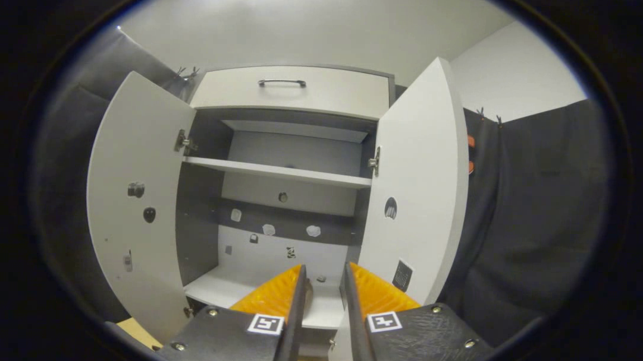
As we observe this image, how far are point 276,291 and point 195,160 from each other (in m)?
0.43

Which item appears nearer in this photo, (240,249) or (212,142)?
(212,142)

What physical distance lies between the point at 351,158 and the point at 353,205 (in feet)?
0.63

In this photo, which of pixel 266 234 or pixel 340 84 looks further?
pixel 266 234

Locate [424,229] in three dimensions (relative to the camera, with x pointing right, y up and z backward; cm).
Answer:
(10.1, -5.4, -16.3)

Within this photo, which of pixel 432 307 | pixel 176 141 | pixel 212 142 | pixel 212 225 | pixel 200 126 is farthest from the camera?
pixel 212 225

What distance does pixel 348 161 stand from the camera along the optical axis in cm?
66.8

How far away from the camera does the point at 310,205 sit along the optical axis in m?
0.67

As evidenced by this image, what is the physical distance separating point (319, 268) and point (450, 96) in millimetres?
697

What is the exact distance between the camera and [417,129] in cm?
20.5

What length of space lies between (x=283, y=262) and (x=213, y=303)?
12.46 inches

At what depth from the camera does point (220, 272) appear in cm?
58.2

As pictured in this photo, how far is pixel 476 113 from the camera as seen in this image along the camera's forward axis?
0.73 meters

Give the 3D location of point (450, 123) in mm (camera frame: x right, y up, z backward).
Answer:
(116, 59, -138)

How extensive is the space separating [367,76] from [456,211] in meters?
0.41

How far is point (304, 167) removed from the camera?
2.179 feet

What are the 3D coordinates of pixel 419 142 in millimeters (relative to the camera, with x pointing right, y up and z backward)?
(114, 51, -198)

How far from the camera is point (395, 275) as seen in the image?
192 millimetres

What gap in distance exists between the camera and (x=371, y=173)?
428 millimetres

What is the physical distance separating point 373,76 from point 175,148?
50.6 centimetres

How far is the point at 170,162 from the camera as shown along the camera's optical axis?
0.33 metres

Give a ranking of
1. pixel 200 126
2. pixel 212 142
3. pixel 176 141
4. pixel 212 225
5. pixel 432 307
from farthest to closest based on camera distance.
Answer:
1. pixel 212 225
2. pixel 212 142
3. pixel 200 126
4. pixel 176 141
5. pixel 432 307

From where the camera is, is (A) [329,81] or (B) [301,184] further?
(B) [301,184]
